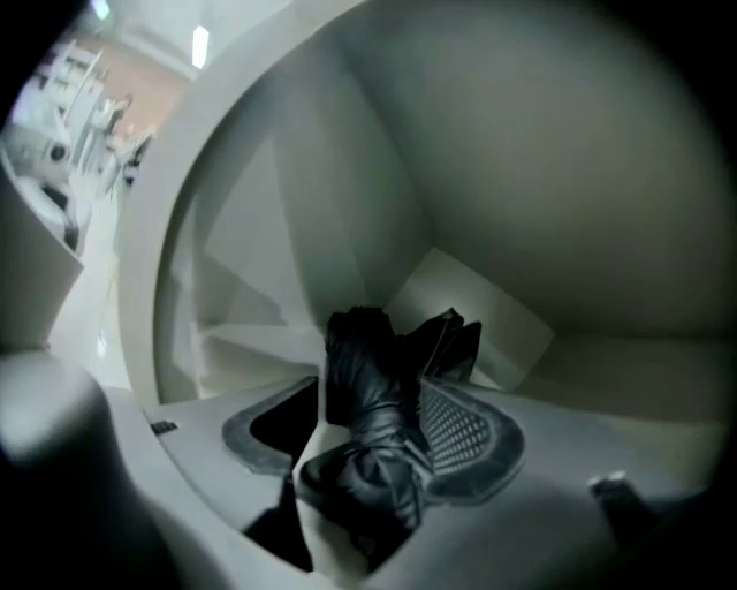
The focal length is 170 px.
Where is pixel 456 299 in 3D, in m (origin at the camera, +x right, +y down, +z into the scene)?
(0.166, 0.013, 0.307)

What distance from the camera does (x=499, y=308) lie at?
0.277m

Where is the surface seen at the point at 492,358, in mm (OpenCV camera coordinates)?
(232, 125, 275)

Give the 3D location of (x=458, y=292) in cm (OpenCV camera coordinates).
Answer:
(17.0, 0.0, 30.7)

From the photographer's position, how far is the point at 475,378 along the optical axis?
28.1 cm

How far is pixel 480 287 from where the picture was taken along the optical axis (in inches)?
11.52

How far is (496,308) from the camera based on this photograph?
27.9 centimetres

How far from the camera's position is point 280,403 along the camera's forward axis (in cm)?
5.3

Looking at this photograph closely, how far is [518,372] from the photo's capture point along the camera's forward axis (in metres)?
0.244

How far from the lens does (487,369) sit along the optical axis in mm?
275

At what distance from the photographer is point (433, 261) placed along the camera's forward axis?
325mm

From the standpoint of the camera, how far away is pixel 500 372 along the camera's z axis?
263 mm
